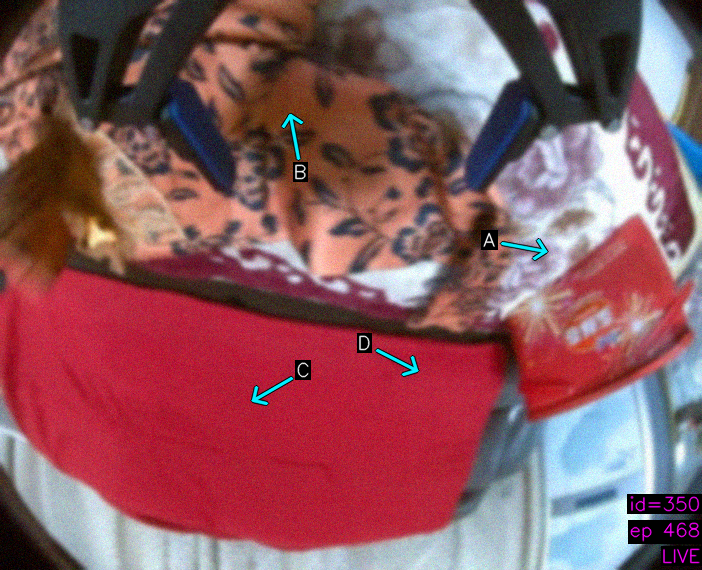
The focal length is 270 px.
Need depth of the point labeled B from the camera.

About 15.9 centimeters

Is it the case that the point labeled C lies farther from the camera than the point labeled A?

Yes

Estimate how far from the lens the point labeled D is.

About 41.0 centimeters

